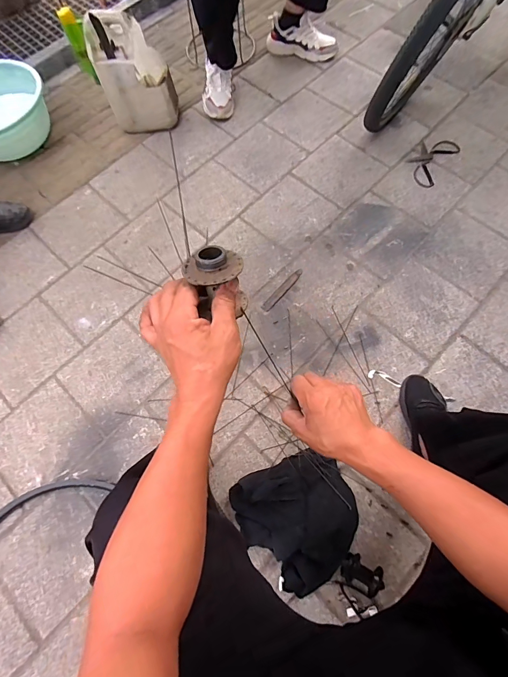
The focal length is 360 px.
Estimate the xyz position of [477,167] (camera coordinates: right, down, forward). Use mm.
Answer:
(749, -573, 1206)

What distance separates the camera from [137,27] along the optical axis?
1.132 metres

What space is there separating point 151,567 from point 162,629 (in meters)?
0.053

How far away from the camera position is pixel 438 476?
40.9 centimetres

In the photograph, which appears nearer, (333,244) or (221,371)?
(221,371)

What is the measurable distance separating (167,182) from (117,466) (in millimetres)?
924

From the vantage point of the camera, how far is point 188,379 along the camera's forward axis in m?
0.375

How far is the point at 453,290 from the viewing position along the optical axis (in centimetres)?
107.4

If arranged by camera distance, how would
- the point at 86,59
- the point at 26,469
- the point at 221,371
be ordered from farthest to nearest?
the point at 86,59
the point at 26,469
the point at 221,371

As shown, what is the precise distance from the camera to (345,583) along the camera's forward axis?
815mm

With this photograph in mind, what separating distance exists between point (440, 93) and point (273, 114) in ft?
2.021

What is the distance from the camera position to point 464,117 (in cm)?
126.9

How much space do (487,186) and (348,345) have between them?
29.05 inches

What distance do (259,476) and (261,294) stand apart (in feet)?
1.698

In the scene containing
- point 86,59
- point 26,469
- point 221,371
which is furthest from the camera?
point 86,59

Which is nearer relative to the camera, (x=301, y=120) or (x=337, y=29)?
(x=301, y=120)

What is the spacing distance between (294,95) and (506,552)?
149.9 cm

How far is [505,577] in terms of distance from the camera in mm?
349

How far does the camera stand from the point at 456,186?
47.08 inches

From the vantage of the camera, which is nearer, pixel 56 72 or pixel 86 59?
pixel 86 59

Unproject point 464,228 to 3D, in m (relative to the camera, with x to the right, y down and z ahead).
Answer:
(0.671, -0.350, 1.146)

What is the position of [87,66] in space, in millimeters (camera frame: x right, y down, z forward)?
(-525, -858, 1137)

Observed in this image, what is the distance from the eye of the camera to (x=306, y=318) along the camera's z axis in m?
1.055
